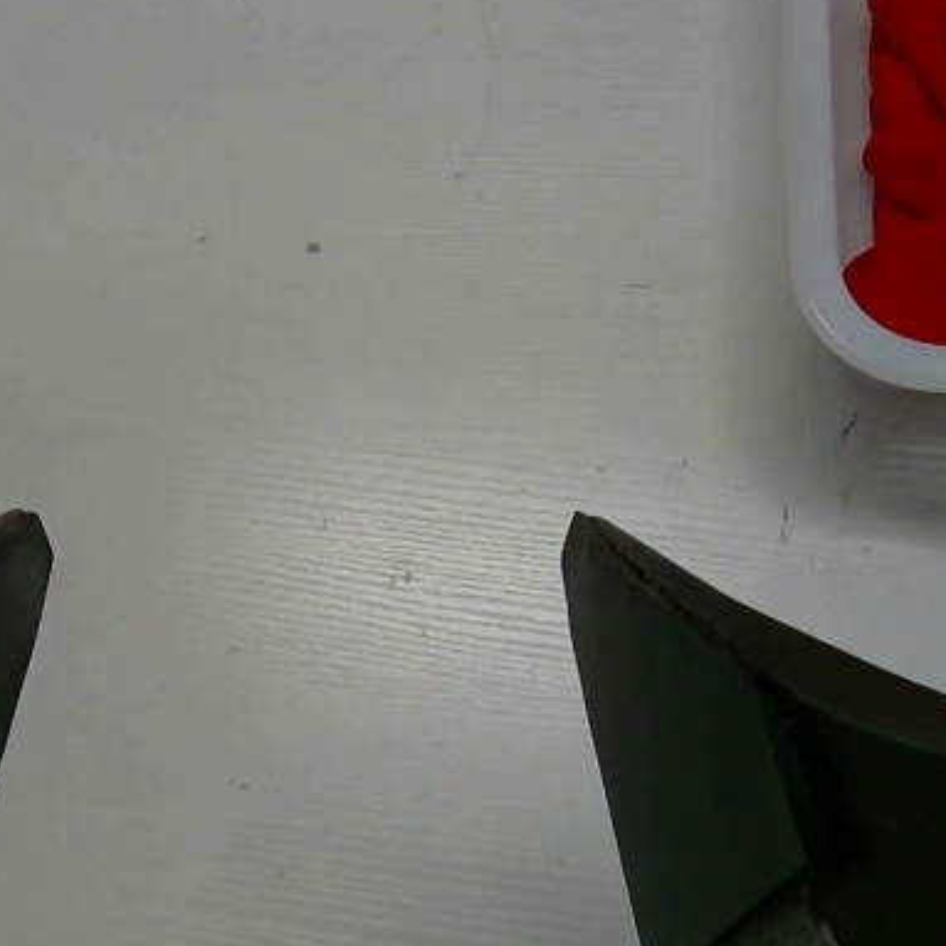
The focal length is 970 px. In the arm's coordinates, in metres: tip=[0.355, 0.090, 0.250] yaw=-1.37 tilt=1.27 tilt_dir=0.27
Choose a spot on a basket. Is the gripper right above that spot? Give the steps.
Basket: pixel (818, 297)
Going straight down, the gripper lands at: (477, 698)
Gap right in the picture ≈ 0.116 m
Gap up in the picture ≈ 0.100 m
Picture right, in the arm's axes = (cos(yaw), sin(yaw)) = (cos(-1.37), sin(-1.37)) = (0.199, -0.980)
Picture up, in the arm's axes = (-sin(yaw), cos(yaw)) = (0.980, 0.199)
Move = gap right × picture right + gap up × picture up = 0.116 × (0.199, -0.980) + 0.100 × (0.980, 0.199) = (0.121, -0.094) m
Target = tip + move = (0.355, 0.090) + (0.121, -0.094) = (0.476, -0.004) m
Length of the move = √(0.121² + (-0.094)²) = 0.153 m
Lined up (within 0.02 m)? 0.153 ≥ 0.02, so no
